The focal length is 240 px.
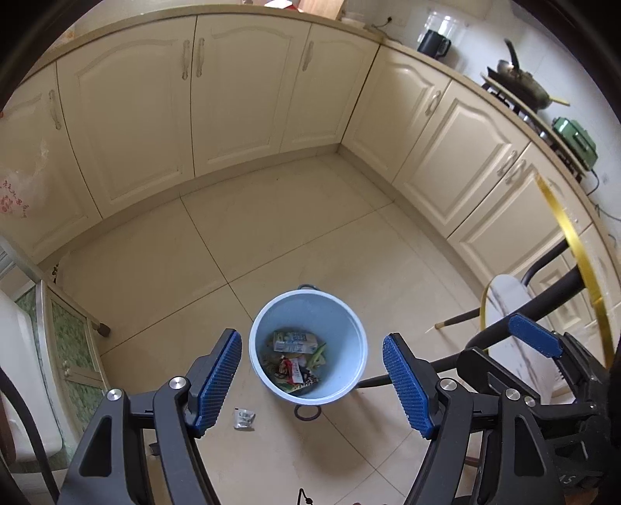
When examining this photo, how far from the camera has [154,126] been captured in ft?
1.873

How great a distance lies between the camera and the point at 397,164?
117.2cm

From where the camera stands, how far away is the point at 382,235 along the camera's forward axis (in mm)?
1075

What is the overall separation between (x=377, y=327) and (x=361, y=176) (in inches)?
34.06

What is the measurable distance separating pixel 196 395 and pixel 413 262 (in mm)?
1107

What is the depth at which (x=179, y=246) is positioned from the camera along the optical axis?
2.604ft

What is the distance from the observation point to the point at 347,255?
96.0 centimetres

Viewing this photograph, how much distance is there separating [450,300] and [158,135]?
4.440ft

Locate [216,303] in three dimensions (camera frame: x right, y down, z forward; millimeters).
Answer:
(-296, 90, 736)

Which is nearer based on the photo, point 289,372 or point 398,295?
point 289,372

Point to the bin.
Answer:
(351, 372)

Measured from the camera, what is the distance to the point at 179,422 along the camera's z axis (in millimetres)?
56

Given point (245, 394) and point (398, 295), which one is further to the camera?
point (398, 295)

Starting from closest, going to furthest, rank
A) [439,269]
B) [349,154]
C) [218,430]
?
[218,430] < [439,269] < [349,154]

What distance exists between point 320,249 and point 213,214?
0.447 m

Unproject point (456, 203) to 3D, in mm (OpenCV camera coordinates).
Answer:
(703, -343, 1005)

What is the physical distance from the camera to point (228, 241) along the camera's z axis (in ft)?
2.809

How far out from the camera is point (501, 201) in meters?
0.801
